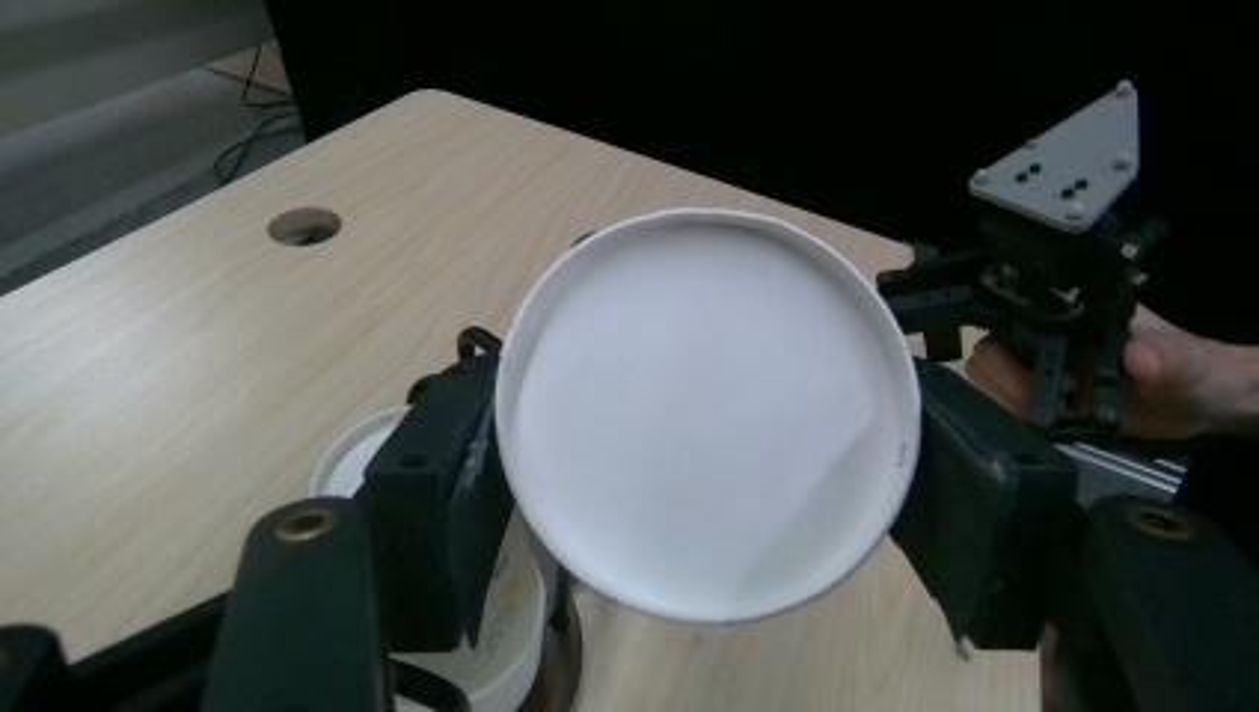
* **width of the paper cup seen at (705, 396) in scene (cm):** 5.2
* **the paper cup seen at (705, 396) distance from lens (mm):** 82
